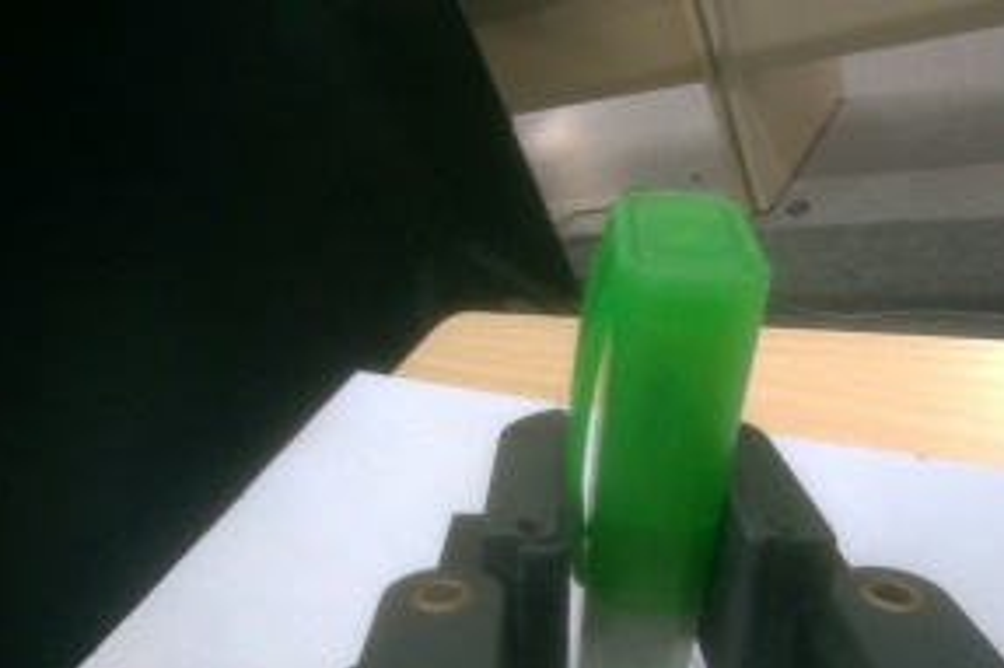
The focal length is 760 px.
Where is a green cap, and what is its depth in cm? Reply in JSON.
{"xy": [680, 274], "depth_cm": 7.2}
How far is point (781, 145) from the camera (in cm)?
183.7
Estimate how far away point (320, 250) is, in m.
1.334
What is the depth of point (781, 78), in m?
1.799
